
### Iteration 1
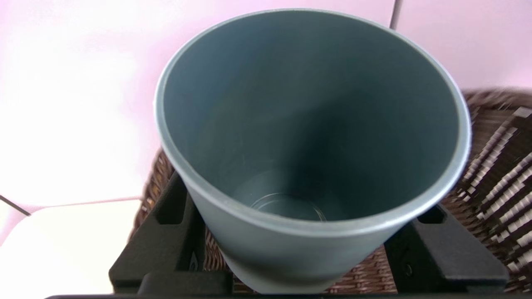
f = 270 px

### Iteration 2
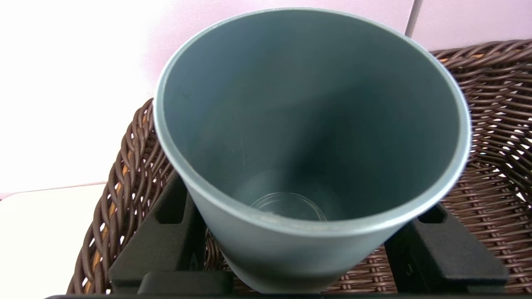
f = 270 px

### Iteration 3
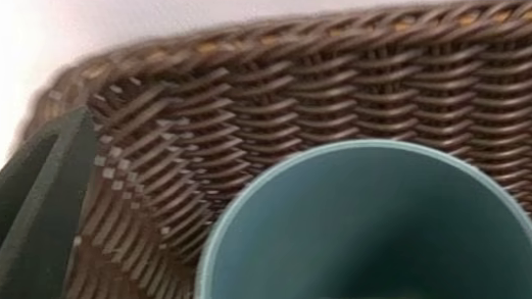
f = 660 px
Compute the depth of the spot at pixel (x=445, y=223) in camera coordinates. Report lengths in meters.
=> 0.168 meters.
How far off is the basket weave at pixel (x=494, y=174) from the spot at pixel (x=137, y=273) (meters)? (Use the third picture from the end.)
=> 0.277 meters.
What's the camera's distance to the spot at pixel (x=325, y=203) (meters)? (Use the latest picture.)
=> 0.175 meters.
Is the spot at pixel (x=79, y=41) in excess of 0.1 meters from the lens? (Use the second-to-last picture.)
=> Yep.
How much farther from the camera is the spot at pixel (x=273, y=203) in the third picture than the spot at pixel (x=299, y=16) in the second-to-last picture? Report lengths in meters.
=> 0.079 meters.
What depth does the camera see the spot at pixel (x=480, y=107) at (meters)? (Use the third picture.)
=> 0.224 meters.
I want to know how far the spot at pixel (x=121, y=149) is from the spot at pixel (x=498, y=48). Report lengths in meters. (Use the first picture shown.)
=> 0.325 meters.
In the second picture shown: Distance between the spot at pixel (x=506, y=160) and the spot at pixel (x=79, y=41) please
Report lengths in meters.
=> 0.318 meters.
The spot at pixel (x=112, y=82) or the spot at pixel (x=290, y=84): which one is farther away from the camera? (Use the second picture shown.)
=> The spot at pixel (x=112, y=82).
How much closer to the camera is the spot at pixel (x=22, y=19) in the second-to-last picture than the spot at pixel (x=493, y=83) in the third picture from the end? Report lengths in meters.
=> 0.064 meters.
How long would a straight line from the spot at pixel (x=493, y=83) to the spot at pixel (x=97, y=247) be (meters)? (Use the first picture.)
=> 0.402 meters.
